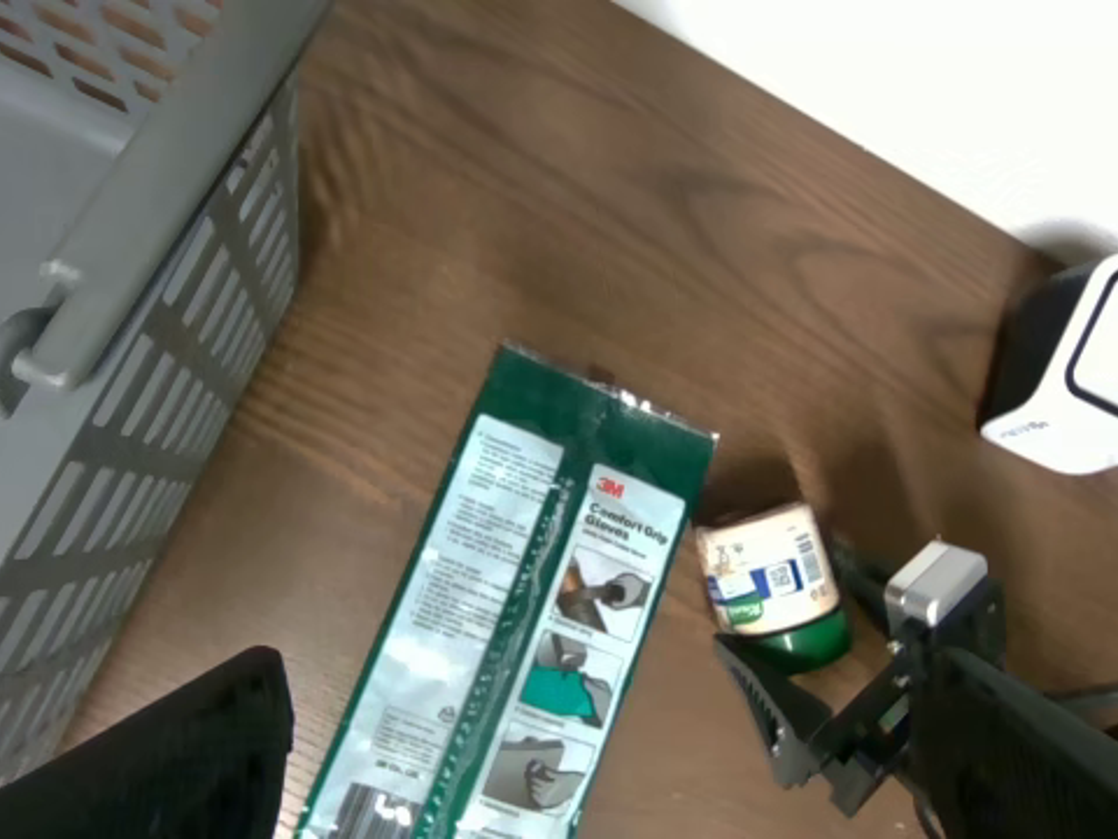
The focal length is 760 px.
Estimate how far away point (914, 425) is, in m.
0.500
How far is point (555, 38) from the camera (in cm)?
47.9
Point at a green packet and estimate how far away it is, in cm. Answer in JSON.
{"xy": [494, 679], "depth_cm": 39.5}
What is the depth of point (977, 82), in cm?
44.1
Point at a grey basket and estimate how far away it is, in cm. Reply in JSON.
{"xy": [75, 124], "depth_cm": 37.3}
